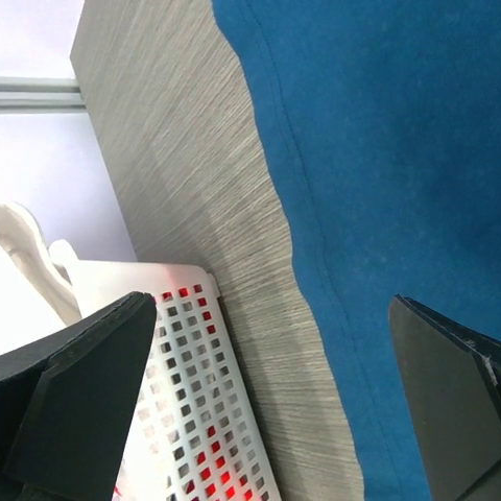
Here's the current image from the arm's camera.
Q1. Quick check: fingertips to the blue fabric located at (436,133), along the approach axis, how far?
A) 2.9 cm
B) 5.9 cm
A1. B

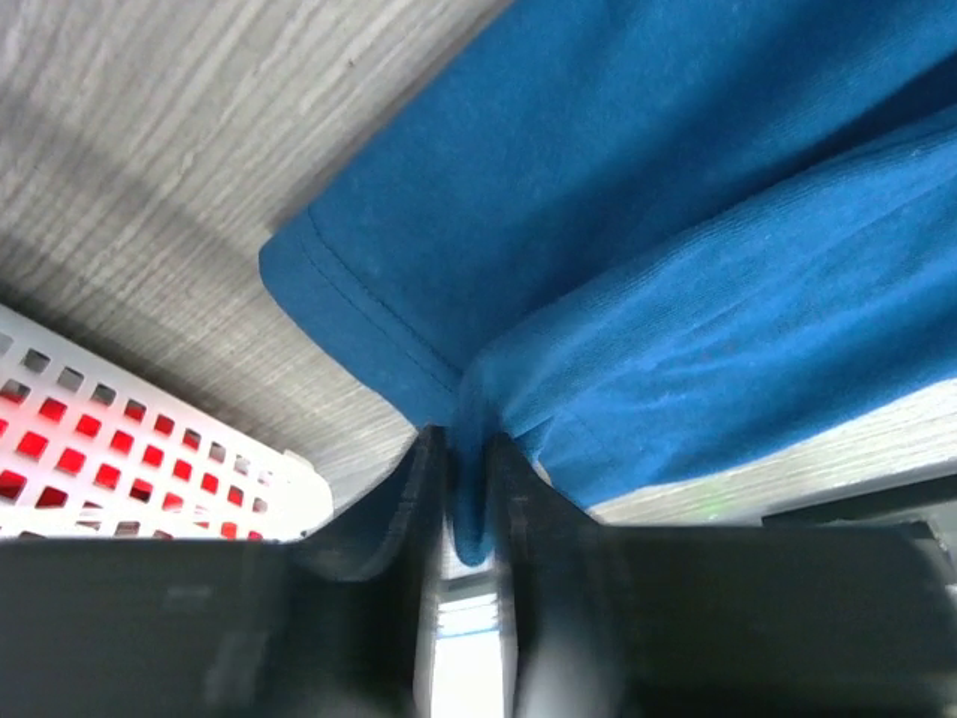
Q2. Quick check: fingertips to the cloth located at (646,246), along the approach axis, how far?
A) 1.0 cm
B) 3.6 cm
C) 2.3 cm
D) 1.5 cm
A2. B

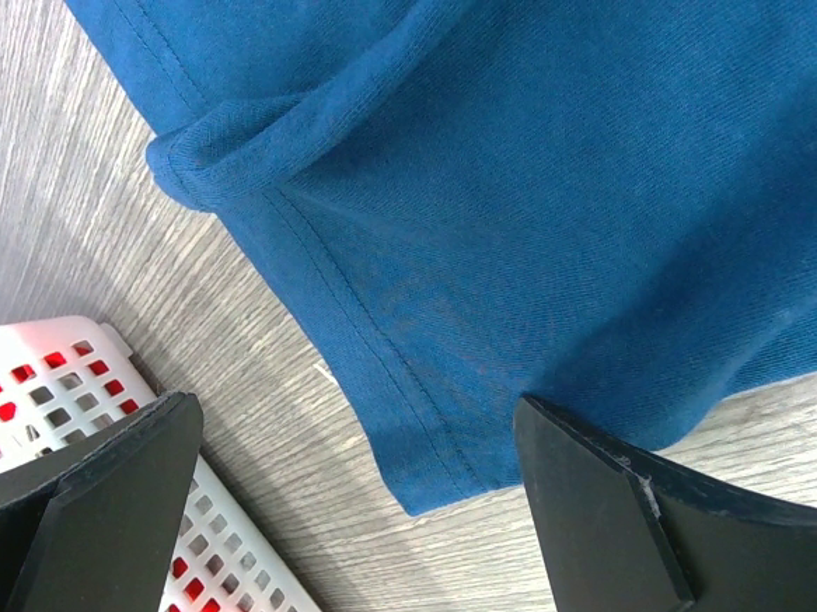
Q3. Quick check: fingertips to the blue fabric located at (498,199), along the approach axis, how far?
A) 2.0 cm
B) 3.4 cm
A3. A

